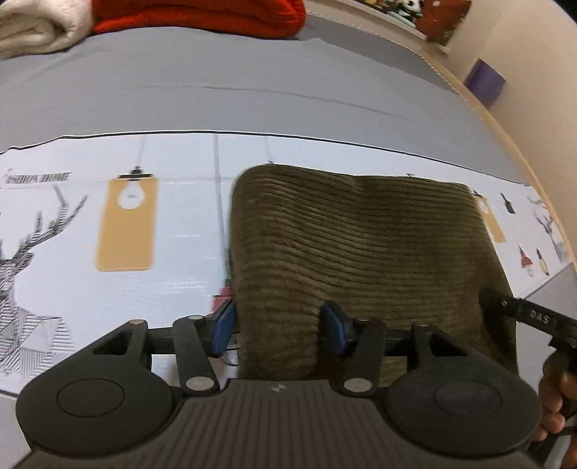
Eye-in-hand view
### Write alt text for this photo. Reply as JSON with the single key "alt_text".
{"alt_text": "Black gripper at a dark olive cloth on a white printed sheet, with a hand at the right edge"}

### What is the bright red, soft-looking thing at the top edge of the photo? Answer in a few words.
A folded red textile

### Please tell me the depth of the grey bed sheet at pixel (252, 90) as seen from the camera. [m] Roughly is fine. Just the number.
0.40

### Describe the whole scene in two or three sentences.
A black two-fingered gripper is at a dark olive piece of fabric lying on a white printed sheet, which is spread over a grey surface. At the right edge, a hand is beside another black device that touches the fabric. Folded red and cream textiles lie along the top edge.

